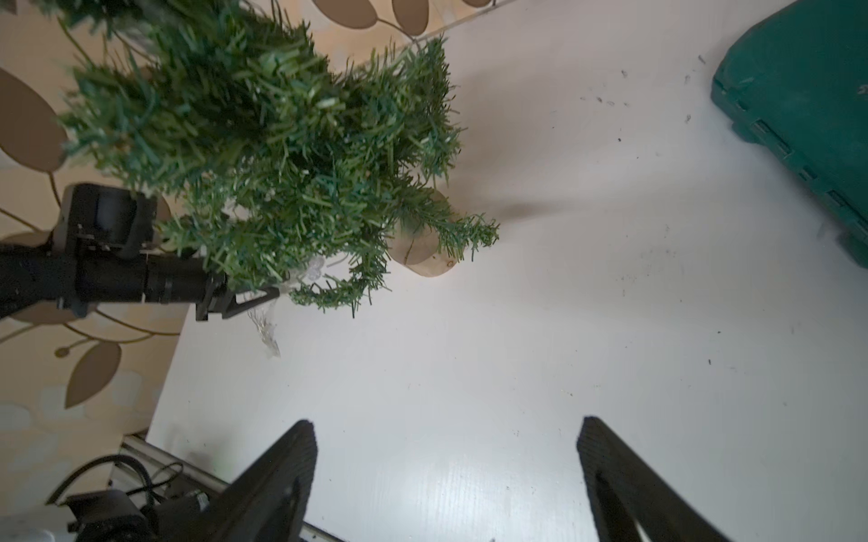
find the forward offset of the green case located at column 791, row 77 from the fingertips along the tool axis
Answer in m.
0.207

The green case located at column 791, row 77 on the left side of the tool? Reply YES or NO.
NO

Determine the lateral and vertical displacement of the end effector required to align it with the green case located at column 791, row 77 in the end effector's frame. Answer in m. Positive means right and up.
[0.266, 0.105]

